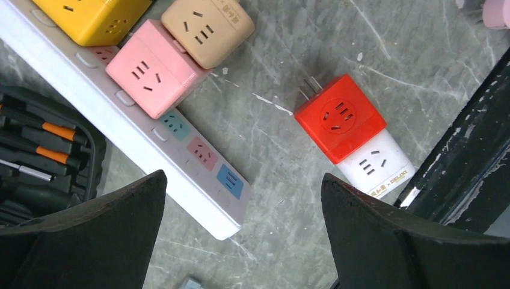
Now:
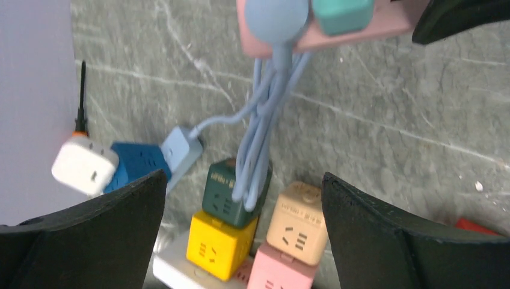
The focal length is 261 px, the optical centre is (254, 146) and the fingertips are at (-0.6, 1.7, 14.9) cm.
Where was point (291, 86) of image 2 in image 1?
out of view
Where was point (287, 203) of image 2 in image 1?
out of view
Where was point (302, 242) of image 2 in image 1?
[205, 35]
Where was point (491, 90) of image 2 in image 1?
out of view
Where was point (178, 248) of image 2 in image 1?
out of view
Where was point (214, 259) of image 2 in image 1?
[73, 9]
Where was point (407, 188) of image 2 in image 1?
[311, 37]
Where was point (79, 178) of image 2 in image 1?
out of view
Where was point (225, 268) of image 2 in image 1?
[87, 28]
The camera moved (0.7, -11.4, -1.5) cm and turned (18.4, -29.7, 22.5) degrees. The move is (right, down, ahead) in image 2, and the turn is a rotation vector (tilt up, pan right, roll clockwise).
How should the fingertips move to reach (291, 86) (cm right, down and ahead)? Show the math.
In image 1: out of view, so can't triangulate
Depth ≈ 19.2 cm
Right of the camera = (x − centre x) × depth ÷ focal length = (291 − 254) × 19.2 ÷ 261 = 2.7 cm
Down from the camera = (y − centre y) × depth ÷ focal length = (86 − 146) × 19.2 ÷ 261 = -4.4 cm
Offset = (right, down, depth) − fingertips = (2.7, -4.4, 19.2) − (-0.6, 1.7, 14.9) = (3.3, -6.1, 4.3) cm
Between the fingers? no
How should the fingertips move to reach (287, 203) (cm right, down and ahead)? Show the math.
In image 1: out of view, so can't triangulate
Depth ≈ 24.7 cm
Right of the camera = (x − centre x) × depth ÷ focal length = (287 − 254) × 24.7 ÷ 261 = 3.1 cm
Down from the camera = (y − centre y) × depth ÷ focal length = (203 − 146) × 24.7 ÷ 261 = 5.4 cm
Offset = (right, down, depth) − fingertips = (3.1, 5.4, 24.7) − (-0.6, 1.7, 14.9) = (3.7, 3.7, 9.8) cm
Between the fingers? no
